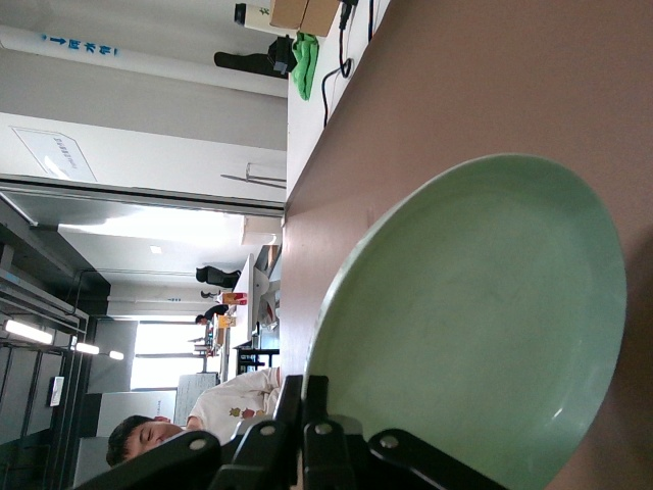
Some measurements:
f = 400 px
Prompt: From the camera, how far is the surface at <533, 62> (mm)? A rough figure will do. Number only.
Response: 282

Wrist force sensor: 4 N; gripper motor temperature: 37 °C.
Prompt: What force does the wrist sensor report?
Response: The wrist sensor reports a force of 4 N.

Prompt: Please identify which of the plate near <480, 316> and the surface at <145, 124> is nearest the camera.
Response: plate near <480, 316>

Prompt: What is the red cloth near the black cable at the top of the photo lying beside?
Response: The cloth is green, not red.

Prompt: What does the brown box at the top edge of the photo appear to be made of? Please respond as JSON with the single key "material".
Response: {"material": "cardboard"}

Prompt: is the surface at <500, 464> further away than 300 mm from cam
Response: nope

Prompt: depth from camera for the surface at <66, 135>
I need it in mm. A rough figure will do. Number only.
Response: 2314

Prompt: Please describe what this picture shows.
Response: The picture, turned on its side, shows a pale green plate on a brown surface in front of a black gripper, with a person and an indoor workspace in the background.

